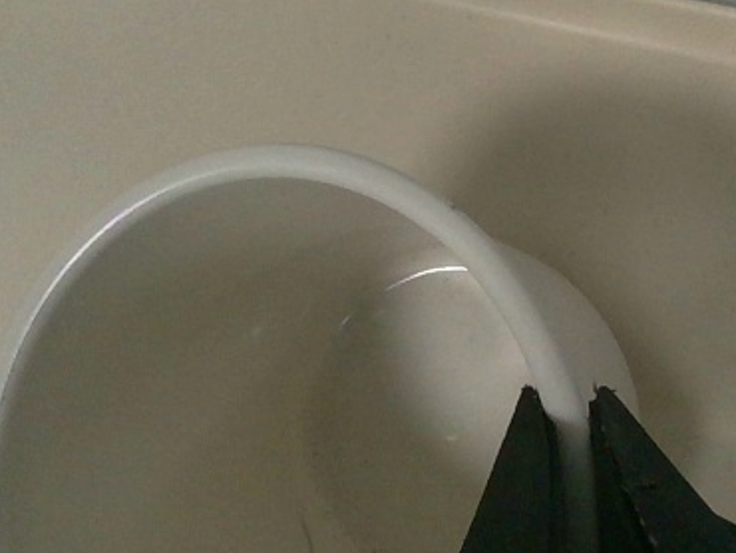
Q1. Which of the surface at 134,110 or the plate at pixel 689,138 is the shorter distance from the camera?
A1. the plate at pixel 689,138

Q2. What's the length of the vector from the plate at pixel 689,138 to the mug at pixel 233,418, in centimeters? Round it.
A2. approx. 12cm

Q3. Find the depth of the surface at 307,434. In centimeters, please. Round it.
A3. approx. 18cm

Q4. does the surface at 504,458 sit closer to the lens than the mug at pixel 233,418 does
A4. yes

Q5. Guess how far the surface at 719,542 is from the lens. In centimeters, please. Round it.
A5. approx. 7cm

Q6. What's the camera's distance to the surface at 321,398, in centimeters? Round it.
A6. approx. 18cm

